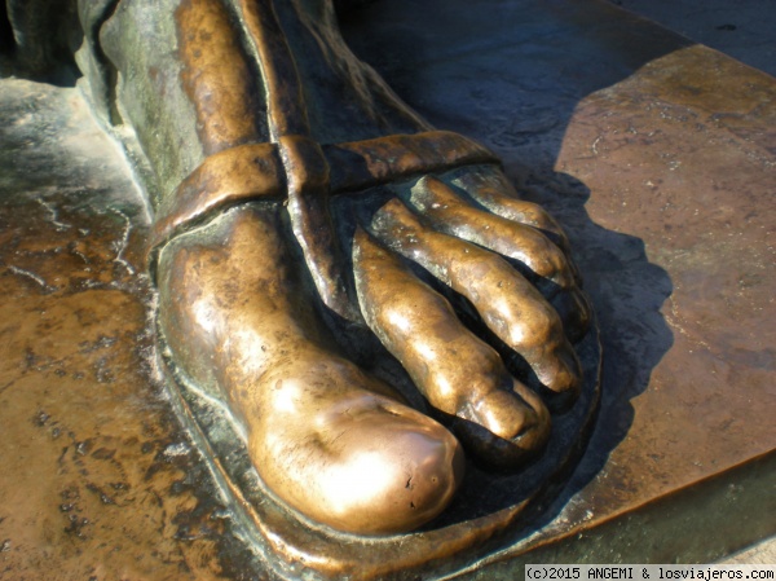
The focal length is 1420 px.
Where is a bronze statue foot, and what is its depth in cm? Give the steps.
Location: (448, 364)
Opposite edges: (172, 360), (587, 321)
Apparent size = √((587 − 172)² + (360 − 321)²) = 417 px
Real size ≈ 37.0 cm
Depth = focal length × real size ÷ apparent size = 1420 × 37.0 ÷ 417 = 126.0 cm
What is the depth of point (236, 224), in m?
1.338
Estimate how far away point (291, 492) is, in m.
1.156
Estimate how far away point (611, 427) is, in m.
1.307
